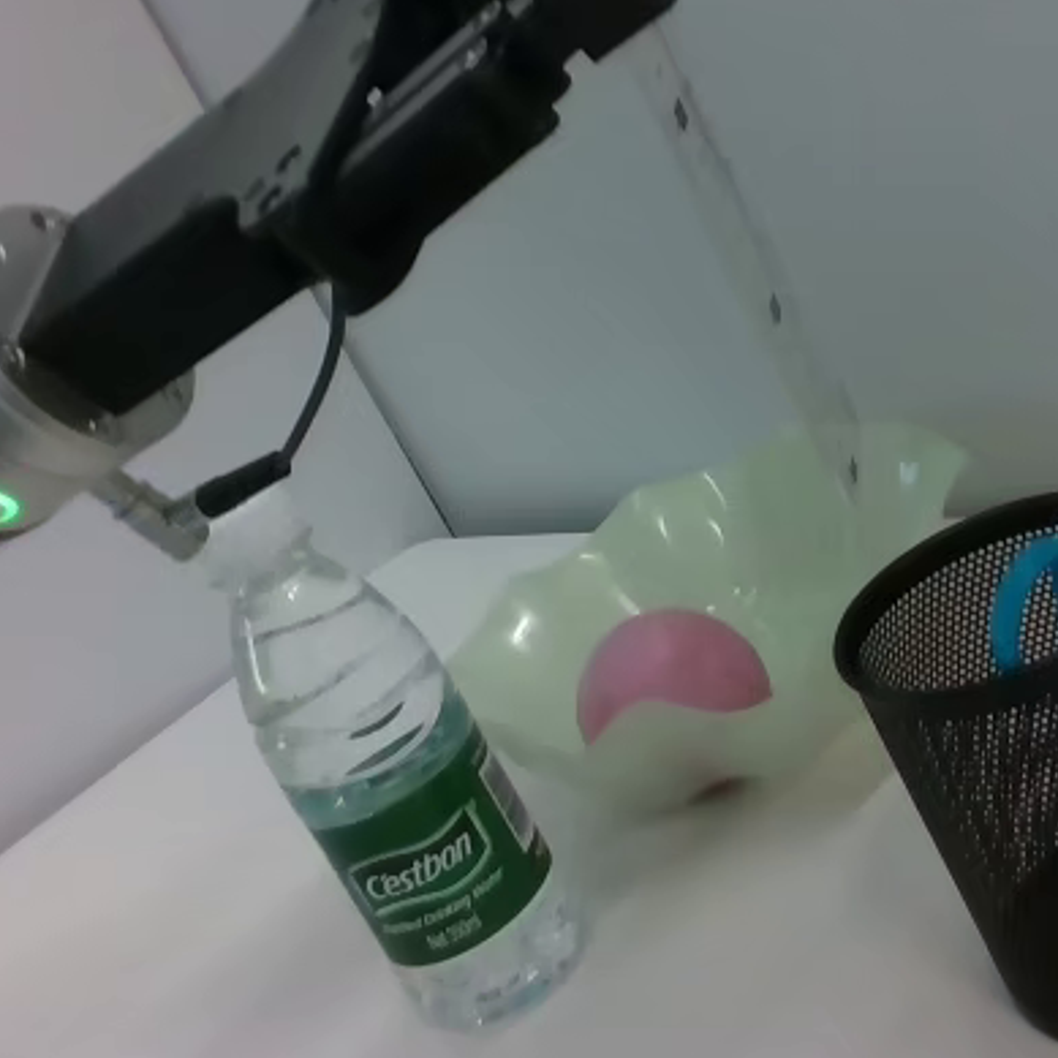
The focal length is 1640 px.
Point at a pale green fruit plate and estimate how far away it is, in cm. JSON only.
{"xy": [757, 542], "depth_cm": 68.7}
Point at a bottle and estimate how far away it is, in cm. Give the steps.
Pixel: (371, 738)
Opposite edges: (233, 512), (529, 1005)
Apparent span = sqrt((529 - 233)^2 + (1005 - 512)^2) = 575 px
True span: about 17.7 cm
Depth = focal length * true span / apparent span = 1640 * 17.7 / 575 = 50.5 cm
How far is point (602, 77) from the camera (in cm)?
69.7
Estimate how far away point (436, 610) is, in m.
0.889
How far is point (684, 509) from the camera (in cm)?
70.2
